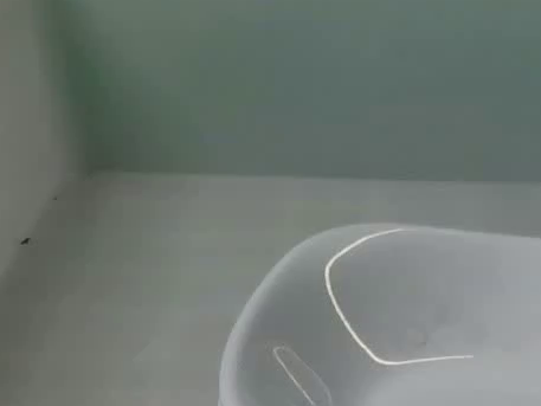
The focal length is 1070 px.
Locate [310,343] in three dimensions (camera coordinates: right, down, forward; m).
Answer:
(0.010, 0.035, 0.261)

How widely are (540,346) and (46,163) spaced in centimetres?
40.5

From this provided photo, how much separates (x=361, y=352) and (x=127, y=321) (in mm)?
258

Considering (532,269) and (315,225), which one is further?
(315,225)

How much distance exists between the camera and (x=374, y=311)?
27.8cm

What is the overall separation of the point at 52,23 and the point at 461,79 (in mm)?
236

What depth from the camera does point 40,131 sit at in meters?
0.615

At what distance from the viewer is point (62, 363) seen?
47.9cm

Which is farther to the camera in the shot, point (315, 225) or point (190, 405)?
point (315, 225)

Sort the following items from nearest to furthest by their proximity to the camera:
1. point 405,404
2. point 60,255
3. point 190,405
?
point 405,404 → point 190,405 → point 60,255

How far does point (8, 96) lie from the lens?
22.38 inches

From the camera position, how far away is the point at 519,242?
0.288 metres

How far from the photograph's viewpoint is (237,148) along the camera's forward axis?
0.651 meters

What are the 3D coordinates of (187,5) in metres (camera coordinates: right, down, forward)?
(-0.047, -0.112, 0.620)

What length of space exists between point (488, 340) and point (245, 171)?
38.8 cm

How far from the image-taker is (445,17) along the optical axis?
0.603 meters

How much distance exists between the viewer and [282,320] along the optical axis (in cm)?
26.0

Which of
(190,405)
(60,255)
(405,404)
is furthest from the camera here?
(60,255)

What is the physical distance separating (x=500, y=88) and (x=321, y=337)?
0.383 meters

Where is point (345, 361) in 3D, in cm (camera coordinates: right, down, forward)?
(1.9, 4.0, 26.4)

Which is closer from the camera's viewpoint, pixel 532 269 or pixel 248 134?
pixel 532 269

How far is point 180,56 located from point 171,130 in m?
0.047

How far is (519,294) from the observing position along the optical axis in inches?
11.12
